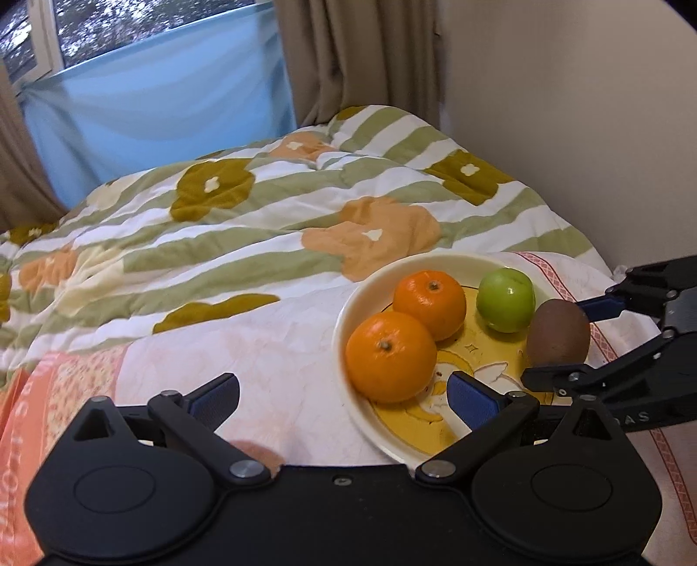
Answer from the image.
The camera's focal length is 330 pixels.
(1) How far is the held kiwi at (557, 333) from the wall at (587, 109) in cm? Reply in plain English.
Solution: About 84.0 centimetres apart.
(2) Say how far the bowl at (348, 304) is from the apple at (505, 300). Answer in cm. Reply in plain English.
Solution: 12.4 centimetres
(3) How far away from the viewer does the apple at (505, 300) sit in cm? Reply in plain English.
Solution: Somewhere near 23.2 centimetres.
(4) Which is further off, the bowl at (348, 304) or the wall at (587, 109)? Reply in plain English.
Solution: The wall is more distant.
